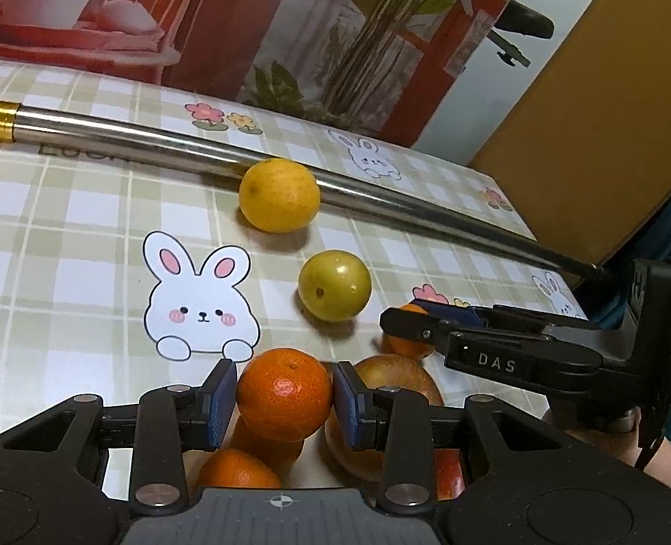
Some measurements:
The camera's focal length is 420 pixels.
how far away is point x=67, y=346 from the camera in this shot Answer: Maybe 177 mm.
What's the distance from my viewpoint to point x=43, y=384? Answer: Depth: 159 mm.
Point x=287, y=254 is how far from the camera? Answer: The depth is 301 mm.
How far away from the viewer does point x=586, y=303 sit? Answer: About 718 mm from the camera.
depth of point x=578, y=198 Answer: Maybe 620 mm.
